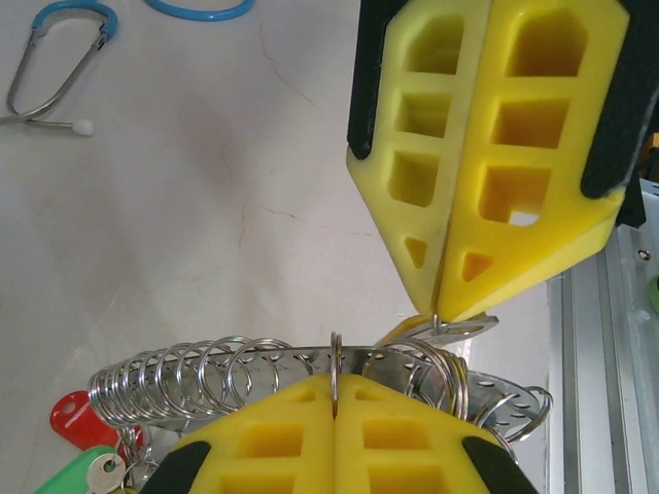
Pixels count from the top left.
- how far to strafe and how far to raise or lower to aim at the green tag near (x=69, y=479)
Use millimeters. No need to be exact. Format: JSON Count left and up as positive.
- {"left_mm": 118, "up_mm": -98}
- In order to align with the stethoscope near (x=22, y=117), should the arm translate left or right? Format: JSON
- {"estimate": "left"}
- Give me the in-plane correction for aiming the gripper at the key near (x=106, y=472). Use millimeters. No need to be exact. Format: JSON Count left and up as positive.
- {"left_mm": 103, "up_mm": -99}
